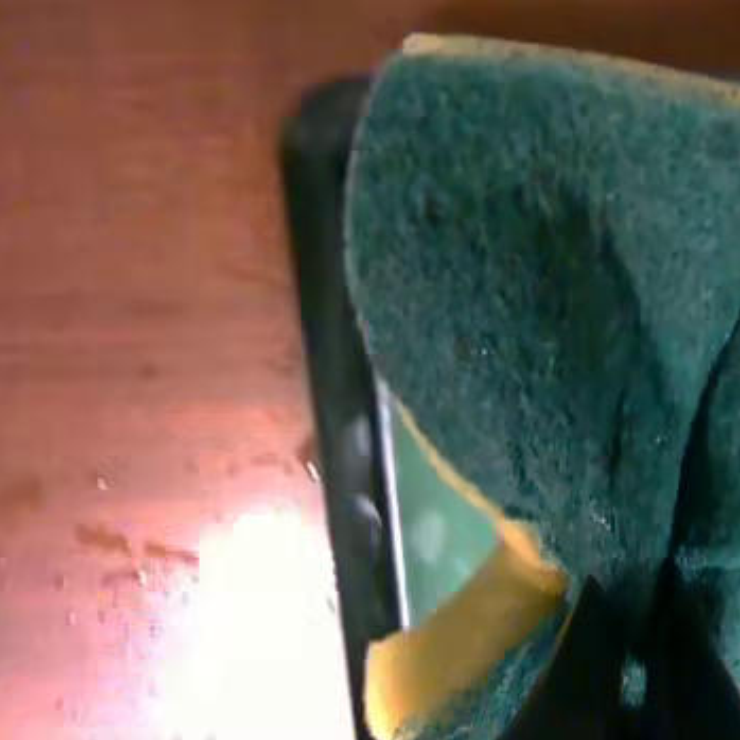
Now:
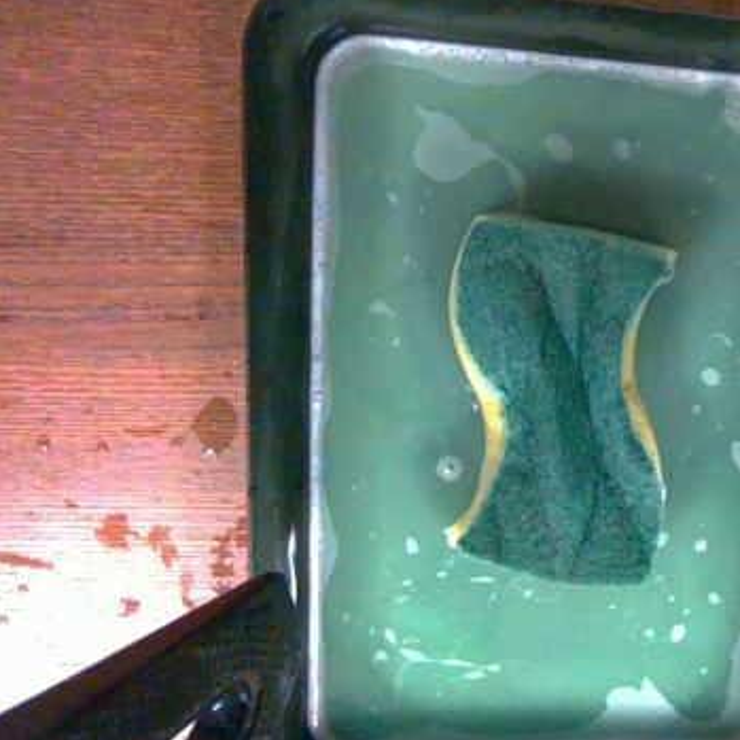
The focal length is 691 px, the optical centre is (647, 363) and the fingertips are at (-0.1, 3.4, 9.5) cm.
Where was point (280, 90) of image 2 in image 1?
[320, 187]
